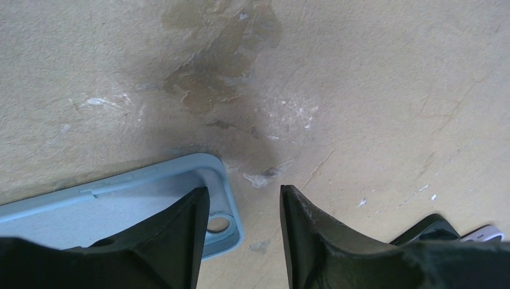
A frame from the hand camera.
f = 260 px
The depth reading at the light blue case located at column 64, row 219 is 13.6 centimeters.
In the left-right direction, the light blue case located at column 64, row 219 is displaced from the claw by 9.5 centimeters left.
